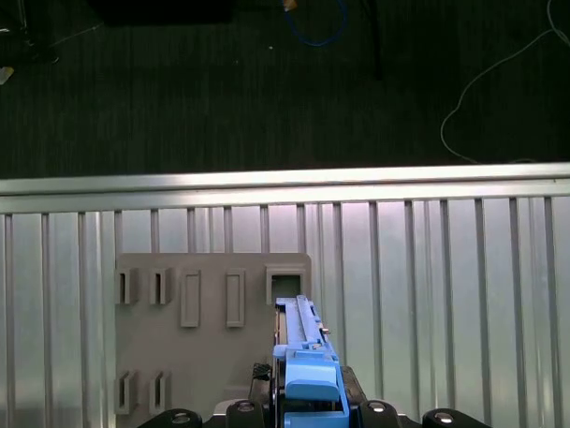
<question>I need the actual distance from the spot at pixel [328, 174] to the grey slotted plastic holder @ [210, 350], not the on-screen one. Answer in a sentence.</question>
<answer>I'd say 22.7cm.</answer>
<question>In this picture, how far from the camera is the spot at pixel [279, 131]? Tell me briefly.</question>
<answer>Looks like 123.0cm.</answer>
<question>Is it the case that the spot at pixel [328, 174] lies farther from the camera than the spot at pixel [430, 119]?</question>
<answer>No.</answer>
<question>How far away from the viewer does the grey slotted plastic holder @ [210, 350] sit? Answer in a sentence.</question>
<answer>I'd estimate 38.8cm.</answer>
